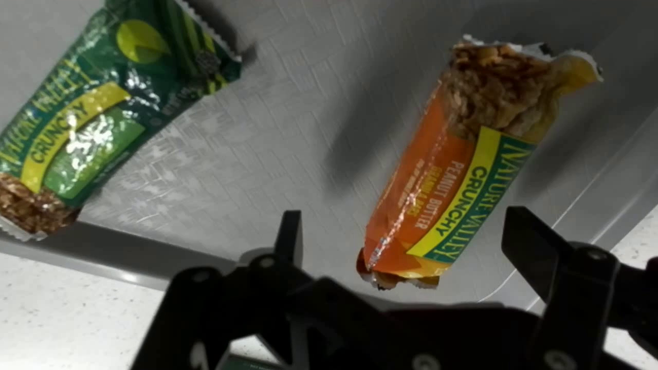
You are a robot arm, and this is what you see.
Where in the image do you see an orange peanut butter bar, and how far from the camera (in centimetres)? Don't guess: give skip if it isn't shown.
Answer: (448,175), 14 cm
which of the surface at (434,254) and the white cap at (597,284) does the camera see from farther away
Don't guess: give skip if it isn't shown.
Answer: skip
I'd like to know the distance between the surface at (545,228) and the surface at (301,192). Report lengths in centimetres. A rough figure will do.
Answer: 10
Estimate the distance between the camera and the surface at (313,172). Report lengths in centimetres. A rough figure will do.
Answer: 18
